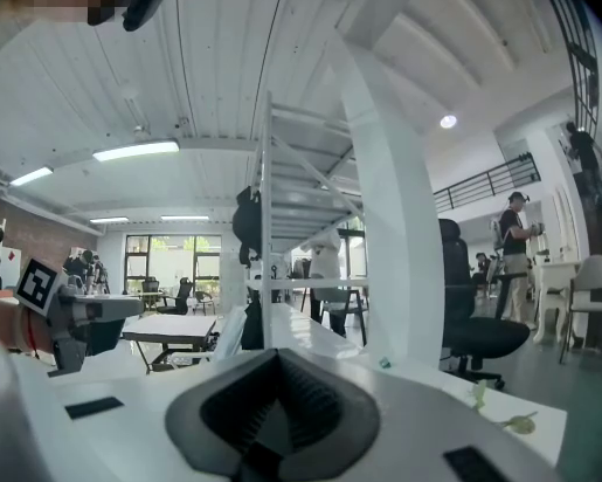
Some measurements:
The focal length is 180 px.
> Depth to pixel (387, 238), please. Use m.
About 0.65 metres
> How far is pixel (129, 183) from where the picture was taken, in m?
About 2.47 metres
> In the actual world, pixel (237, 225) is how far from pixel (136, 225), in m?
About 5.48 metres
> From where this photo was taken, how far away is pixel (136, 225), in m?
About 3.82 metres
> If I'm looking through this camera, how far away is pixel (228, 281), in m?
About 4.46 metres
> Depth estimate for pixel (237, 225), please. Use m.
About 0.68 metres
